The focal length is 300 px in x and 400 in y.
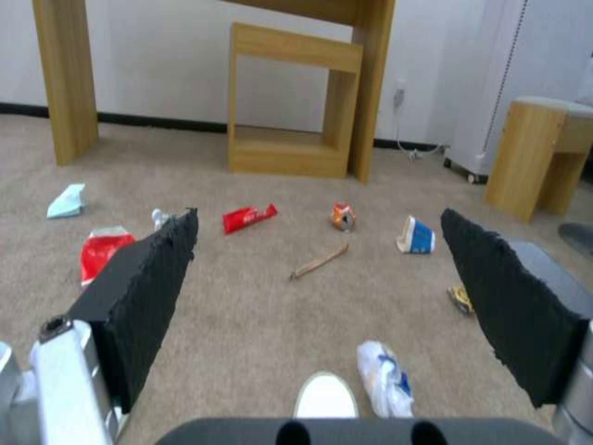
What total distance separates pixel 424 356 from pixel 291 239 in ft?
1.551

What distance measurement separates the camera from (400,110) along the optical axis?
2.136 metres

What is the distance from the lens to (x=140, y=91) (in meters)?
1.723

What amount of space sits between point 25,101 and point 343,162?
5.679 ft

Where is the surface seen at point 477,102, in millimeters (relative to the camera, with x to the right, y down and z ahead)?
(1068, -537, 1746)

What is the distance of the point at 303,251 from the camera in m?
0.919

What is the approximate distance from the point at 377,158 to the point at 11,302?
69.87 inches

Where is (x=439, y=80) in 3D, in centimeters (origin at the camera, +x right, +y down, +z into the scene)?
(103.0, -77.4, 213.6)

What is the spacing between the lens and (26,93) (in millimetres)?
1575

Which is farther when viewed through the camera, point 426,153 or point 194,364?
point 426,153

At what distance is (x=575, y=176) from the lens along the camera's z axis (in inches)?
57.22

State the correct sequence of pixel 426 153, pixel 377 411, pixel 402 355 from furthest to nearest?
pixel 426 153 > pixel 402 355 > pixel 377 411

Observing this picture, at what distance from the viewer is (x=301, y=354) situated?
61.1 centimetres

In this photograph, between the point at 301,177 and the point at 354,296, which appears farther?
the point at 301,177

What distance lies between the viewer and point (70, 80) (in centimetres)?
120.4

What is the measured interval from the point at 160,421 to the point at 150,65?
166.3 cm

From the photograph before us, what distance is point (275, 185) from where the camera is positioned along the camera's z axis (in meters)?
1.315

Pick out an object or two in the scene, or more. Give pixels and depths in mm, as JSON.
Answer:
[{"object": "wooden stool", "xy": [538, 154], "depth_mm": 1325}]
